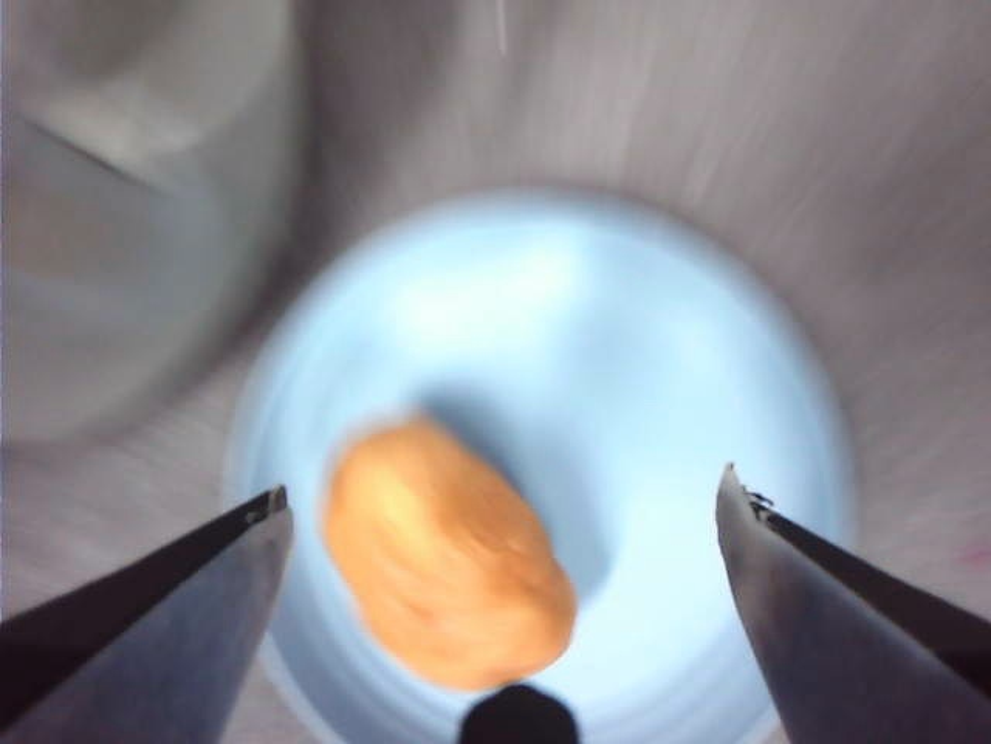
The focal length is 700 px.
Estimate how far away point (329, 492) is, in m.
0.218
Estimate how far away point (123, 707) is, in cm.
8.2
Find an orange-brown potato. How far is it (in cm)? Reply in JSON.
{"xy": [442, 554], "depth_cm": 19.8}
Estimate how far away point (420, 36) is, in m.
0.254
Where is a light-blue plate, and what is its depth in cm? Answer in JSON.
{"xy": [576, 332], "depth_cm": 24.5}
